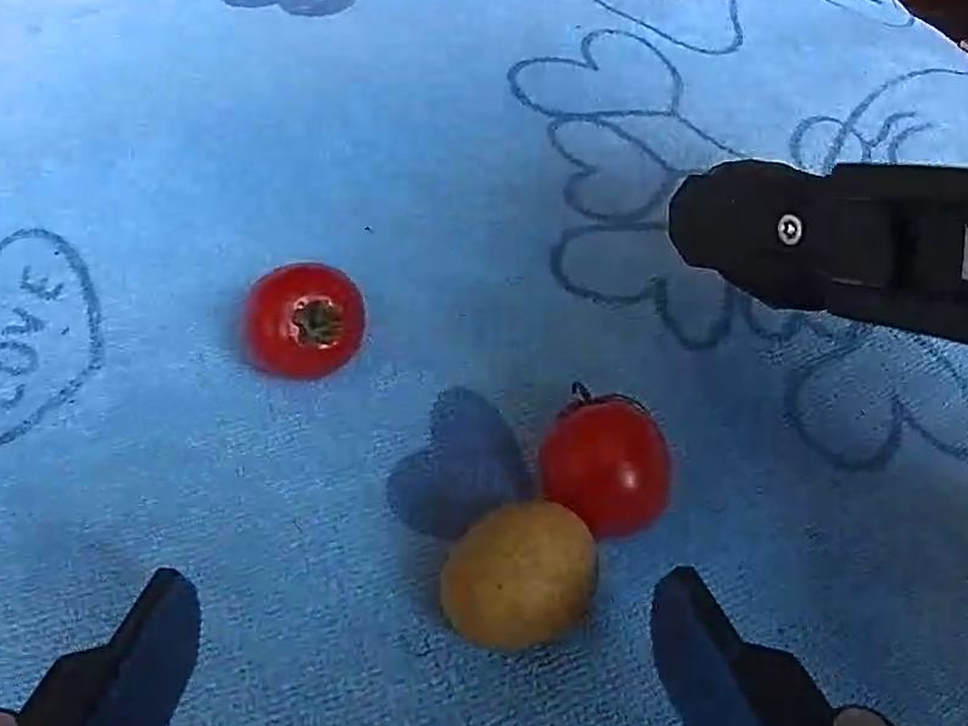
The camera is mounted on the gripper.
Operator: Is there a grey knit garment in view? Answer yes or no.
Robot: no
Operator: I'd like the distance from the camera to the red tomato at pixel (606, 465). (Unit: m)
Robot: 0.136 metres
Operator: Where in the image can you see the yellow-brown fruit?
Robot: (519, 573)
